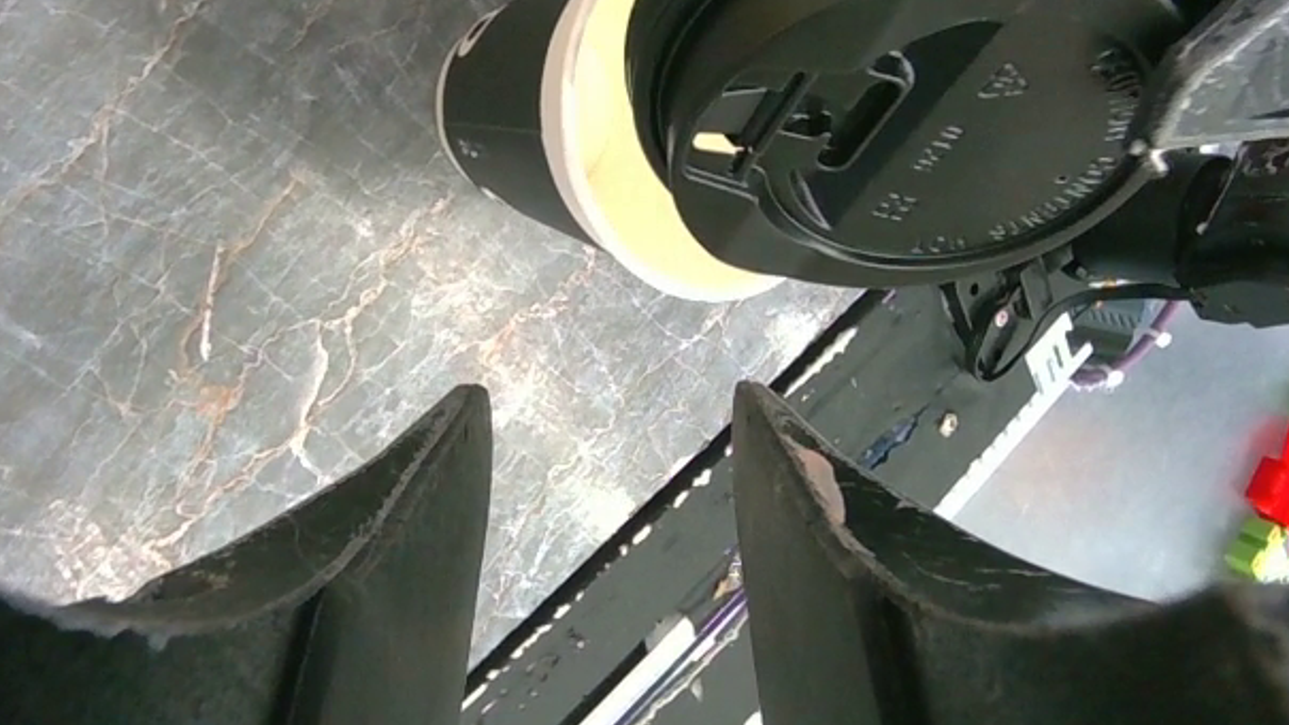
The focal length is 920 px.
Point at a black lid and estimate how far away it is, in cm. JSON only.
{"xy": [915, 5], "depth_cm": 11.7}
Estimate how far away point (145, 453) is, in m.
0.258
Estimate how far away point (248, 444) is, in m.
0.272
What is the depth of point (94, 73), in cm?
23.6
